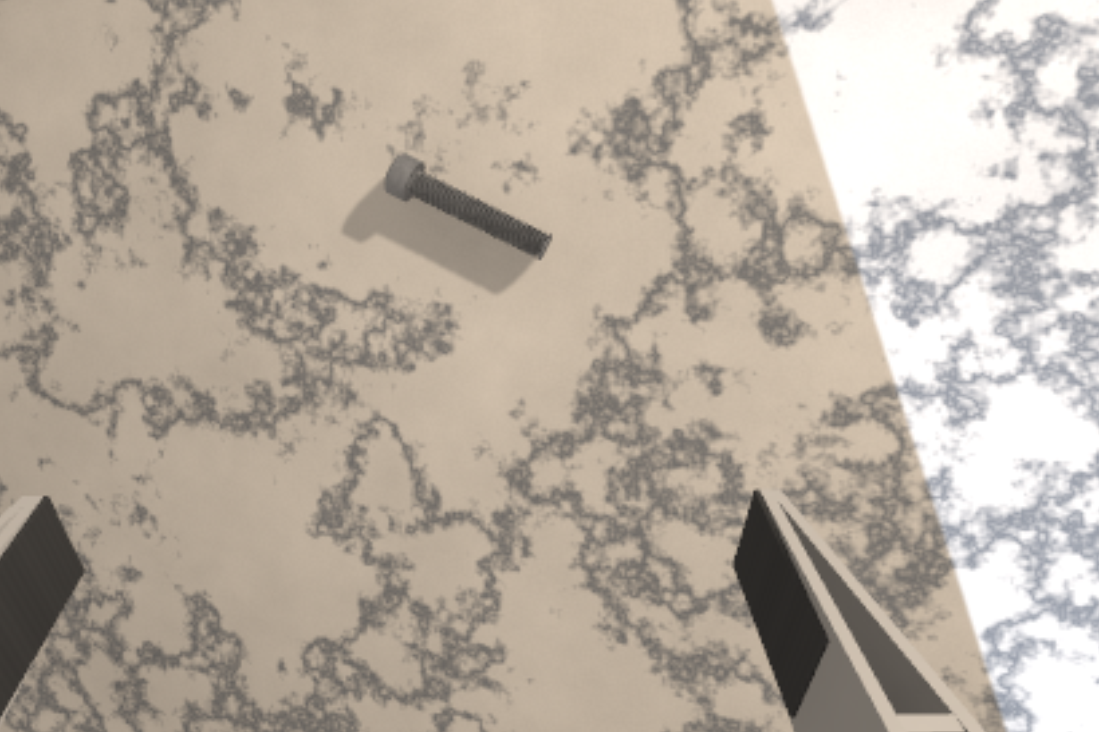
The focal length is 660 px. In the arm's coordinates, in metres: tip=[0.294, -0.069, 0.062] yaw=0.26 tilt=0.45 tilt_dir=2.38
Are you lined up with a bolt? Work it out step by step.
Bolt: at (462, 205)
Spot straight below the gripper: (533, 345)
Offset right in the picture ≈ -0.019 m
Offset up in the picture ≈ 0.041 m
Picture right, in the arm's axes = (cos(yaw), sin(yaw)) = (cos(0.26), sin(0.26)) = (0.966, 0.257)
Picture up, in the arm's axes = (-sin(yaw), cos(yaw)) = (-0.257, 0.966)
Move = offset right · picture right + offset up · picture up = -0.019 · (0.966, 0.257) + 0.041 · (-0.257, 0.966) = (-0.029, 0.035) m
New position = tip + move = (0.294, -0.069) + (-0.029, 0.035) = (0.265, -0.034) m
Length of the move = √((-0.029)² + 0.035²) = 0.045 m
Lined up (within 0.02 m)? 0.045 ≥ 0.02, so no
